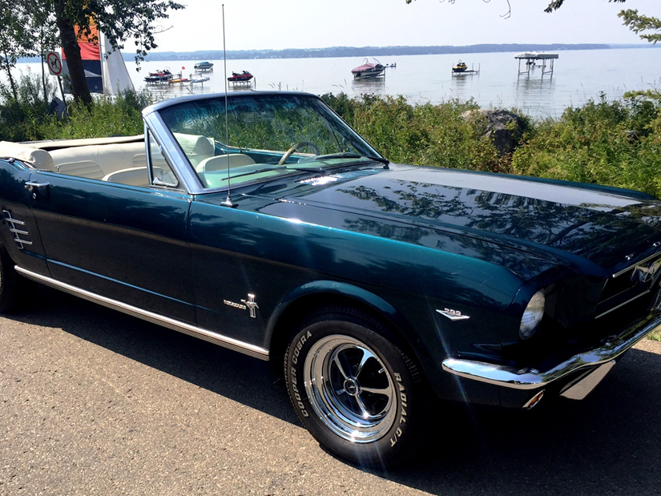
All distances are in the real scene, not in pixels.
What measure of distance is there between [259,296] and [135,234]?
864 mm

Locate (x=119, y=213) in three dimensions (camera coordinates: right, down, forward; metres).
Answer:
(-1.15, -0.19, 3.38)

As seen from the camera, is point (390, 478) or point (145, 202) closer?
point (390, 478)

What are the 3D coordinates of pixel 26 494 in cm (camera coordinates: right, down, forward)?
(-128, 104, 258)

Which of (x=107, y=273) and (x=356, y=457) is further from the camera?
(x=107, y=273)

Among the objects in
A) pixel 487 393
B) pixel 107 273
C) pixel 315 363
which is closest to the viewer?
pixel 487 393

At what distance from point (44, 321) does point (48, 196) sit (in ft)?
3.64

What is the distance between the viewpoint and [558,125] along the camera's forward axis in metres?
9.29

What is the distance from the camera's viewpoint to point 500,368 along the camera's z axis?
2301mm

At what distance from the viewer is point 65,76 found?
19.7 meters

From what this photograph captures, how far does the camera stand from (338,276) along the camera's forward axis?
2632mm

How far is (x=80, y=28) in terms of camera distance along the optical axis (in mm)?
14743

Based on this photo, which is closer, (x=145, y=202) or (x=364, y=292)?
(x=364, y=292)

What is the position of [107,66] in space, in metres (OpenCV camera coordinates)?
(-7.73, -6.32, 21.50)

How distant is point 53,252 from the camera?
3.86 m

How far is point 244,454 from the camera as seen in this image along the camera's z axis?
9.34 feet

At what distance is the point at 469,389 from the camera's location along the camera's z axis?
2378 millimetres

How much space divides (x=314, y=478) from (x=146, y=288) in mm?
1414

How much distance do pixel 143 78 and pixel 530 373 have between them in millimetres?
18595

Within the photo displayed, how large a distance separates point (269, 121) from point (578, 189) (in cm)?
183

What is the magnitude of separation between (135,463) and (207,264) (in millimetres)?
977

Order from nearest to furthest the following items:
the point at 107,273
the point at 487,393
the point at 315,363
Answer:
the point at 487,393 → the point at 315,363 → the point at 107,273

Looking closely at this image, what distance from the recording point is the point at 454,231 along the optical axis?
2646 mm
